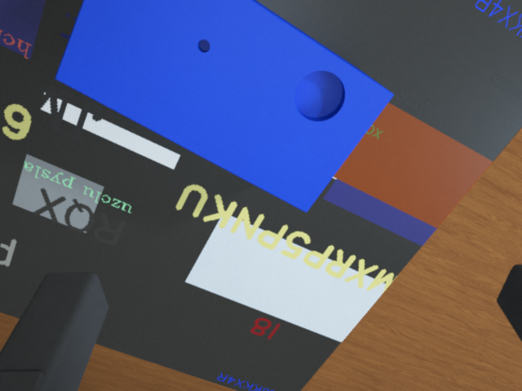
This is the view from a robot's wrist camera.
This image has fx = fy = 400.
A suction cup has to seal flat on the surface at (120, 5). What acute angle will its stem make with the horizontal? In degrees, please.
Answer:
90
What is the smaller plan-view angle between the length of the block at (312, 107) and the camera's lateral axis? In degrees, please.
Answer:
31
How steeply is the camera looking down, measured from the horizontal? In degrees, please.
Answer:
63
